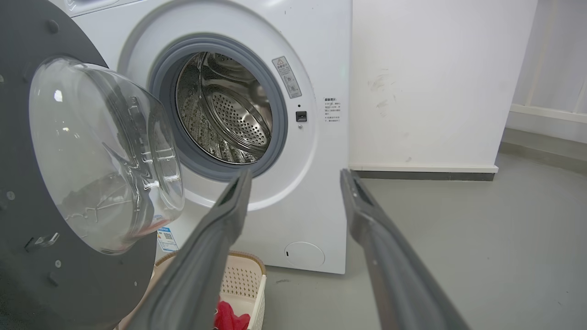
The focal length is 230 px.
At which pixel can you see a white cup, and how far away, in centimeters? The camera can't see the white cup from here.
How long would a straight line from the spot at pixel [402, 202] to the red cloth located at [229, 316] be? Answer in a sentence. distance from the spot at pixel [402, 202] to the red cloth located at [229, 316] is roughly 77.6 centimeters
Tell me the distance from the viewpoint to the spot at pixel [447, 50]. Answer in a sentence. The spot at pixel [447, 50] lies at roughly 84.0 centimeters from the camera.
